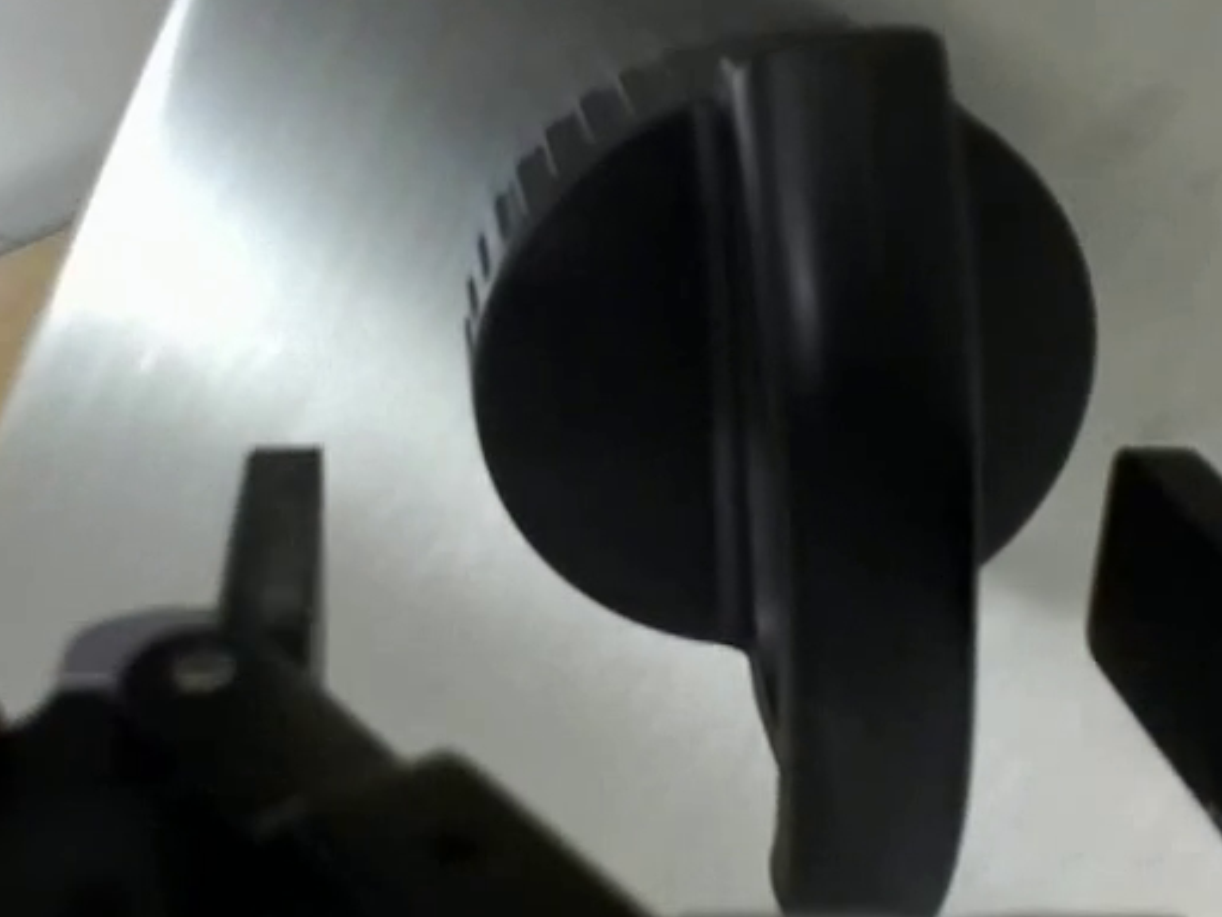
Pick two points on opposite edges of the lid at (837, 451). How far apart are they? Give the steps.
Physical span ~ 6.0 cm
Endpoints: (609, 611), (1085, 278)
Span in the image = sqrt((1085 - 609)**2 + (611 - 278)**2) = 581 px
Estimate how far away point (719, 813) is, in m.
0.249
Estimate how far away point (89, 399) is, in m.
0.224
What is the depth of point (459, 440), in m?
0.226
